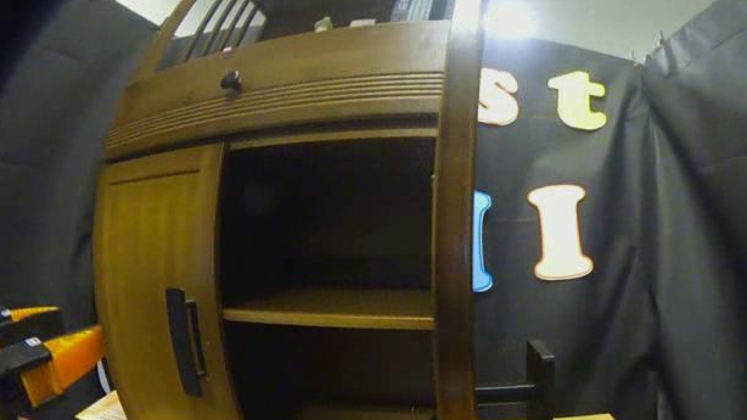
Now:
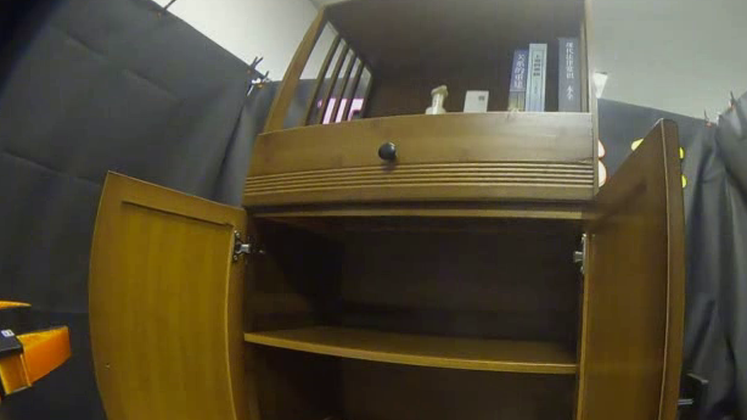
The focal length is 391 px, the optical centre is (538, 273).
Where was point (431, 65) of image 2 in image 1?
[327, 4]
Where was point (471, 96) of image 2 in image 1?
[355, 24]
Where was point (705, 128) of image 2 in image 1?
[630, 68]
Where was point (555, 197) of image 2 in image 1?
[406, 111]
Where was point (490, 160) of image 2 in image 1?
[336, 76]
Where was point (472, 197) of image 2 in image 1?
[312, 119]
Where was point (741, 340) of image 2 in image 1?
[663, 290]
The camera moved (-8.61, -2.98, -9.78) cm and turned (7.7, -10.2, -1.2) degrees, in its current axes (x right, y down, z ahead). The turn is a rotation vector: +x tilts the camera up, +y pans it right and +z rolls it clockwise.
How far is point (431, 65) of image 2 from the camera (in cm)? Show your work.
Match in image 1: (327, 4)
Lens distortion: too large to triangulate
Depth ≈ 84.6 cm
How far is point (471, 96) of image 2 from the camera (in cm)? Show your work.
Match in image 1: (355, 24)
Lens distortion: too large to triangulate
Depth ≈ 75.9 cm
